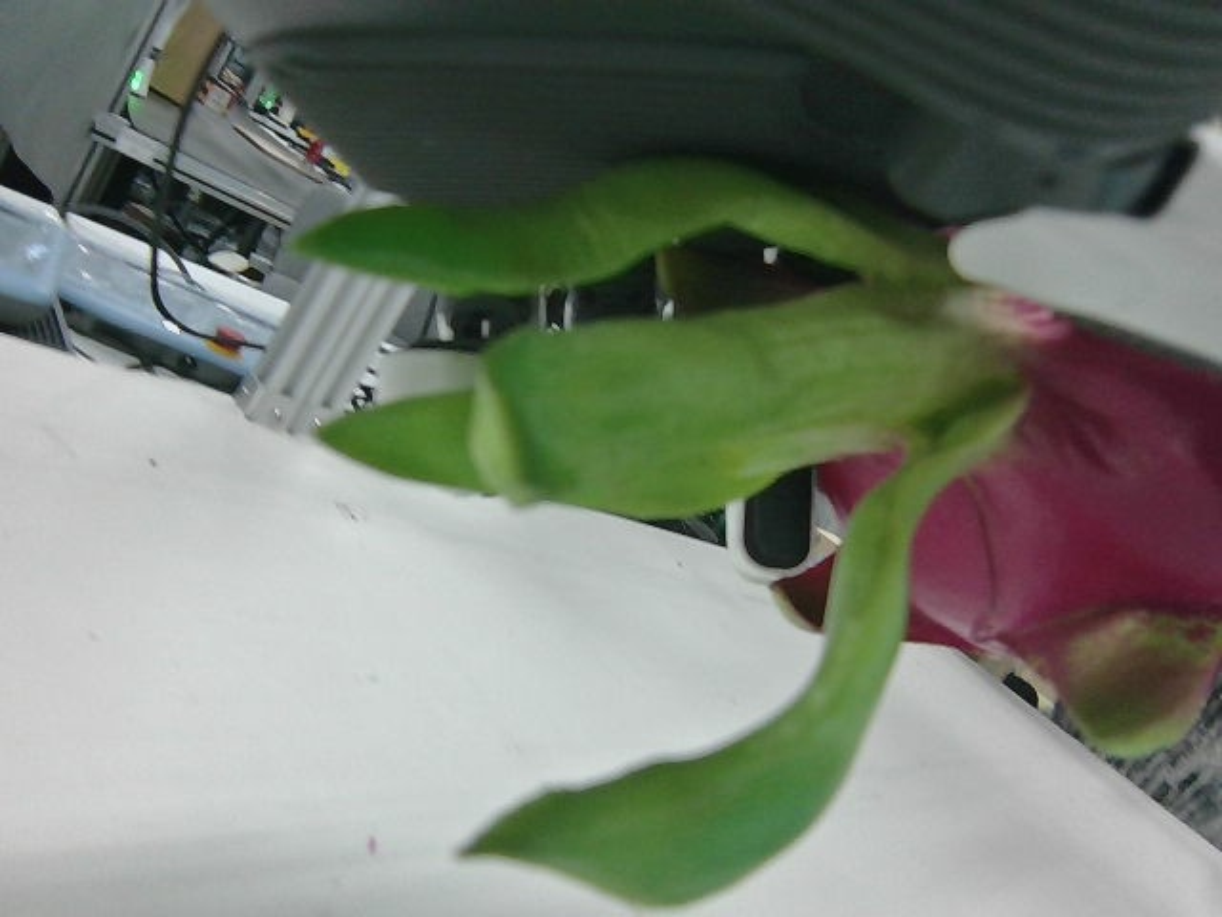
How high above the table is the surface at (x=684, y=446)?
It's 204 millimetres up.
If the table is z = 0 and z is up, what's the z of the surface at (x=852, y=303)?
Its height is 228 millimetres.
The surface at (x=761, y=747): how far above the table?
Its height is 179 millimetres.
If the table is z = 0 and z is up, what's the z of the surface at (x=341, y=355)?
Its height is 64 millimetres.
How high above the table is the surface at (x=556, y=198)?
Its height is 219 millimetres.
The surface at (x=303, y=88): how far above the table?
It's 215 millimetres up.
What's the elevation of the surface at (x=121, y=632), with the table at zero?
Its height is 0 millimetres.
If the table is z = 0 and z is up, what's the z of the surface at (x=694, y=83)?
Its height is 234 millimetres.
